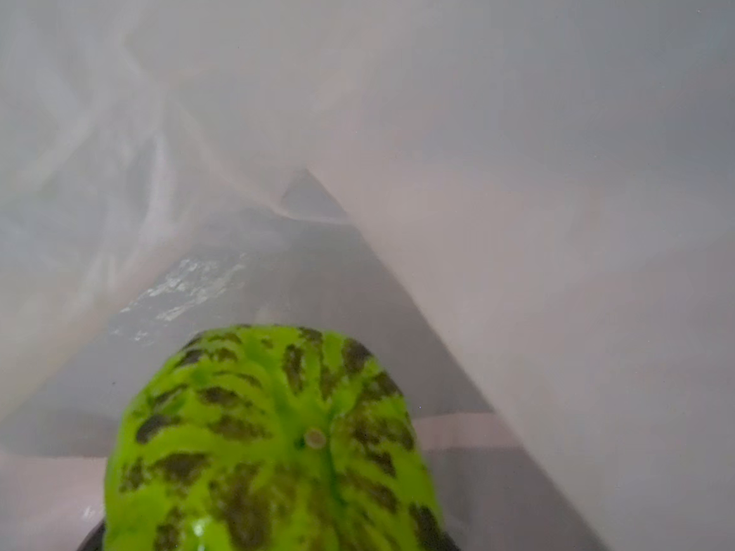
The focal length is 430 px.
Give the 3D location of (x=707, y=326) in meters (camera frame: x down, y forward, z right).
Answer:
(0.015, 0.161, 0.104)

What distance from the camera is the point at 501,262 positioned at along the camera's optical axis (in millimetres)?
180

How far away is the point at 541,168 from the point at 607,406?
0.09 m

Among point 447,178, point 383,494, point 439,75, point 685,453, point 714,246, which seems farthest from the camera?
point 439,75

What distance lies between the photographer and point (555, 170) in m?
0.19

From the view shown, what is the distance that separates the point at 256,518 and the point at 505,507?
11.4cm

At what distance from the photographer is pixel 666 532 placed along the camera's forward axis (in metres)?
0.14

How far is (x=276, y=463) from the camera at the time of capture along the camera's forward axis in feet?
0.22

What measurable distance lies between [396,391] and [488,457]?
81mm

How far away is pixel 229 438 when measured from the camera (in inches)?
2.61

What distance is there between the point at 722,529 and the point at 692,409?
0.099ft

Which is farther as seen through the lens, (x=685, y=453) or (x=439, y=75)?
(x=439, y=75)

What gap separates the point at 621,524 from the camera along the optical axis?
5.67 inches

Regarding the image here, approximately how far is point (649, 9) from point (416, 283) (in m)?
0.14

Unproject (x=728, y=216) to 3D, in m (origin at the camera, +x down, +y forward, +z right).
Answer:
(-0.018, 0.173, 0.117)

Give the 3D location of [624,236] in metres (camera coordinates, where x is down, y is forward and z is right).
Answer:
(-0.013, 0.176, 0.088)

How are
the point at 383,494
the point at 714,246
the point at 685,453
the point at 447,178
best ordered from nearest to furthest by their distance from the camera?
the point at 383,494, the point at 685,453, the point at 714,246, the point at 447,178

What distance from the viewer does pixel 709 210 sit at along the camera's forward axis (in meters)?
0.17

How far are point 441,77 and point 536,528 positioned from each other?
0.18m

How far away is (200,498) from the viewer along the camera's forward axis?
0.192 feet

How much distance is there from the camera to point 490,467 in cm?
15.3

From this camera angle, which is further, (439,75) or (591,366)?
(439,75)

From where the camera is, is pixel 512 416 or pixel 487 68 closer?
pixel 512 416
